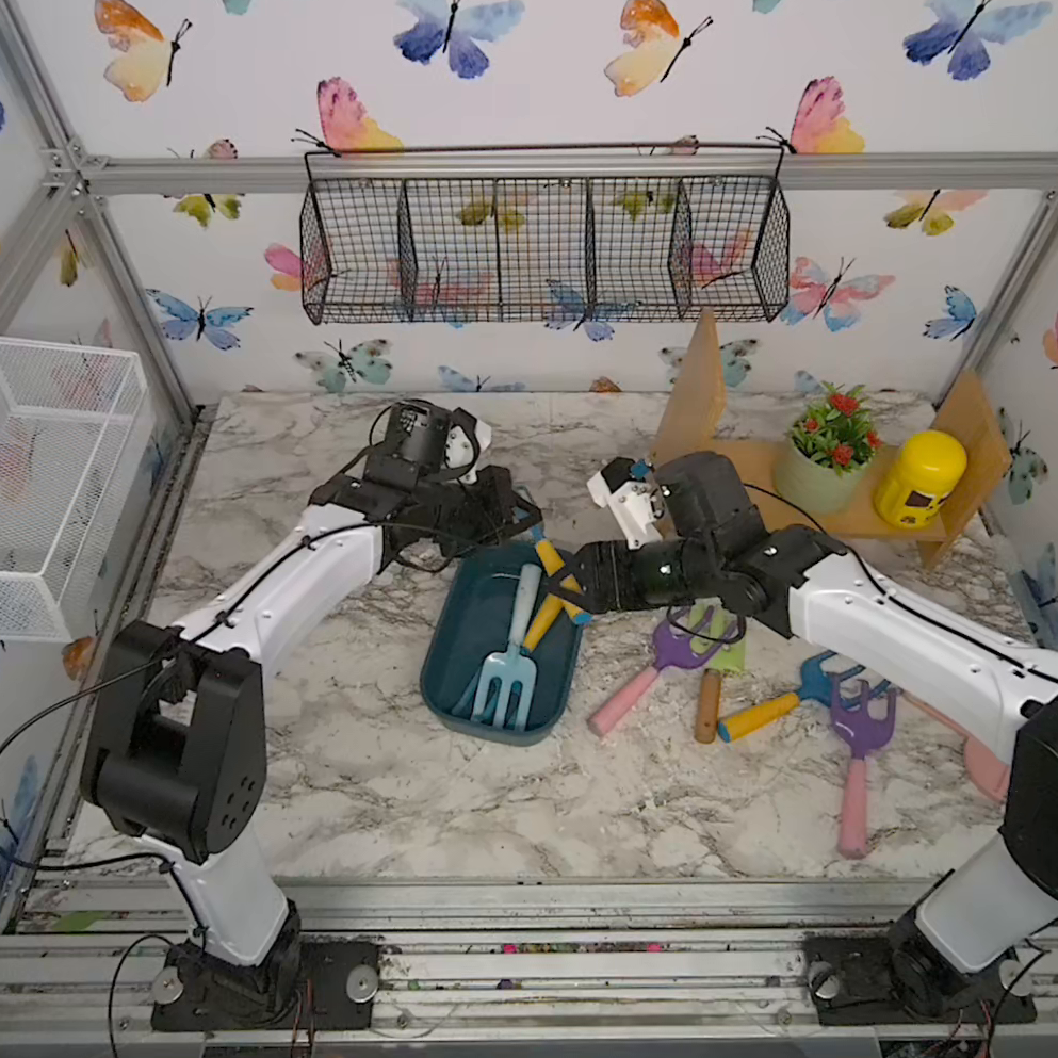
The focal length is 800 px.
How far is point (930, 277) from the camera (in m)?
1.083
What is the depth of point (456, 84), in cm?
90.4
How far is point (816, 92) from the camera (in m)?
0.918
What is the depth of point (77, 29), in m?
0.853
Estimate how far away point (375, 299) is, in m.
0.999
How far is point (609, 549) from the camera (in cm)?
73.3
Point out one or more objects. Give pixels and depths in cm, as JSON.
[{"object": "potted red flower plant", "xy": [839, 413], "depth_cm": 90.1}, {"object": "yellow canister", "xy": [928, 466], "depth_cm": 92.1}]
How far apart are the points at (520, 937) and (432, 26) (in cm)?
94.0
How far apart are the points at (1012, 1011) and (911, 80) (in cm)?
95.0
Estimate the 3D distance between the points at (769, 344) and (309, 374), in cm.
69.9
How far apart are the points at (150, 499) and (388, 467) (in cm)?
65.1
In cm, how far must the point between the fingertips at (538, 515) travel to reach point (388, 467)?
21.9
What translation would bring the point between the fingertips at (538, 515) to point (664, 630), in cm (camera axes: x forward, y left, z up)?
10.3, -15.5, -14.4
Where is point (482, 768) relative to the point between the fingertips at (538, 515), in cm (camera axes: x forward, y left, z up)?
1.3, 6.2, -28.1
